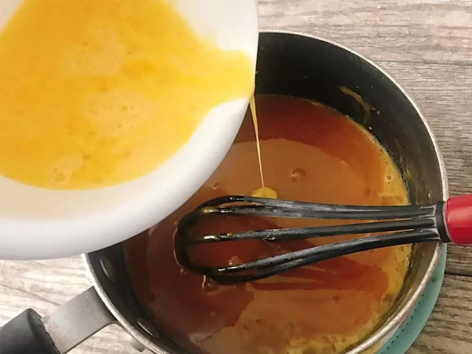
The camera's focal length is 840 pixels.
In real life, the whisk wire loop is about 12.3 cm long.
From where the picture was taken, the stream of pouring egg is about 44.1 cm away.
Looking through the camera, the whisk wire loop is about 40.0 cm away.
